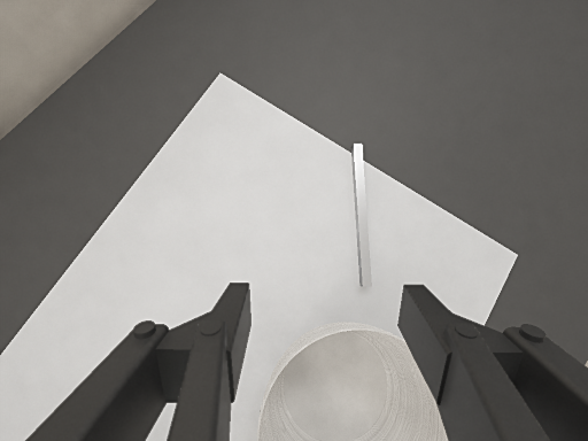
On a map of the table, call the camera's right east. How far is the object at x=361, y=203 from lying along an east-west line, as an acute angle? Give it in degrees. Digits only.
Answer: 88
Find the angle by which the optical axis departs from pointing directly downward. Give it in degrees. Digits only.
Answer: 10
